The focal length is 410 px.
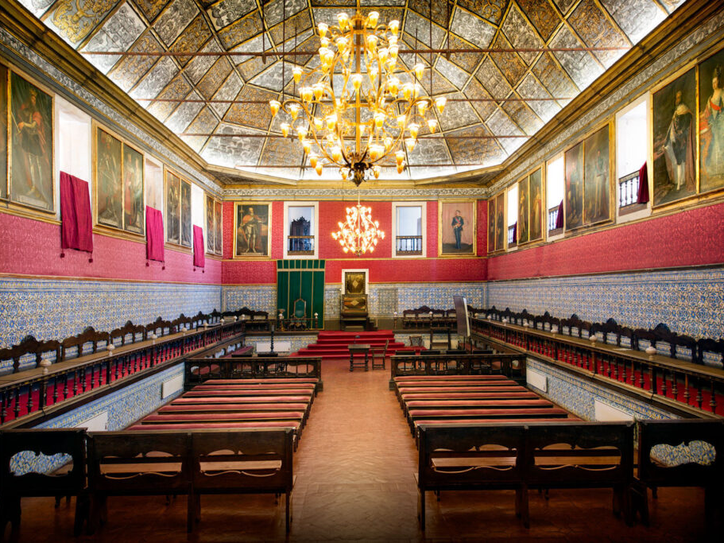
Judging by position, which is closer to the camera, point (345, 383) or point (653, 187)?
point (653, 187)

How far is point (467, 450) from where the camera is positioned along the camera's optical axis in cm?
421

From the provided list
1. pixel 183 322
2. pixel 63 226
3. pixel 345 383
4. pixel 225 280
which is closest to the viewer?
pixel 63 226

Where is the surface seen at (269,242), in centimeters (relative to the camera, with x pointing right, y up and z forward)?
(-448, 141, 1960)

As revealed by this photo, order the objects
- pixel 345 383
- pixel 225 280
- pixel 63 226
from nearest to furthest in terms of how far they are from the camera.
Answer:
pixel 63 226 < pixel 345 383 < pixel 225 280

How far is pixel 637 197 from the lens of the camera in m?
9.00

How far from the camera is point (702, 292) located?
23.7 ft

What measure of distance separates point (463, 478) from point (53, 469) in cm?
609

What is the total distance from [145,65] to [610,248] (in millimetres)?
12347

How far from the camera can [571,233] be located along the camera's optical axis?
1186cm

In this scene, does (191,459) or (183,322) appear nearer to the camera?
(191,459)

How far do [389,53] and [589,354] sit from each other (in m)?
7.51

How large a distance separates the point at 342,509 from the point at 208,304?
14.5 meters

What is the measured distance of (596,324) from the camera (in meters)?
9.83

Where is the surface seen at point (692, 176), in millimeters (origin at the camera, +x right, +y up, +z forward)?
(5882, 1685, 7444)

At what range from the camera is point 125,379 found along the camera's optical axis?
26.1 ft

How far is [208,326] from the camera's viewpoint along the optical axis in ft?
48.7

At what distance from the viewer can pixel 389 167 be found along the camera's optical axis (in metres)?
19.3

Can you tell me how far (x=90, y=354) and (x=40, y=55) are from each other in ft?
19.2

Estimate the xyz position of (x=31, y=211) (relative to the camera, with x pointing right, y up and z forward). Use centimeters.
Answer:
(-605, 110, 738)

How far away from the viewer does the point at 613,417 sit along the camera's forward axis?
7.42 meters

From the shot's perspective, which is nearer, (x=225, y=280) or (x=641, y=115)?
(x=641, y=115)

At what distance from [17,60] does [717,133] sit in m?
12.0
